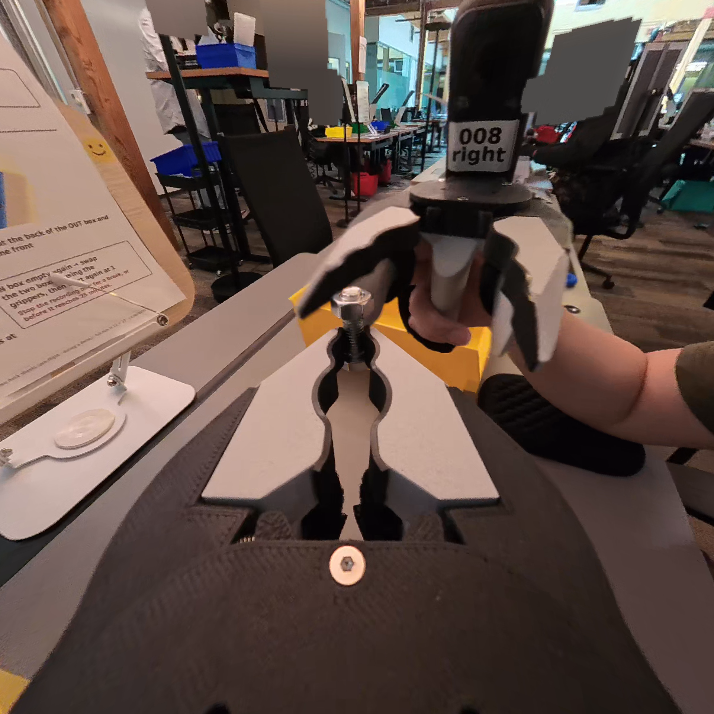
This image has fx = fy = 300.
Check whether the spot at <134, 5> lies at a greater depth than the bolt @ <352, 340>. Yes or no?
Yes
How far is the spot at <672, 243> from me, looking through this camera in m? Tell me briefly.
Somewhere near 2.84m.
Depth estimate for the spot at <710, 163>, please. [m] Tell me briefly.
Roughly 3.26m from the viewpoint.
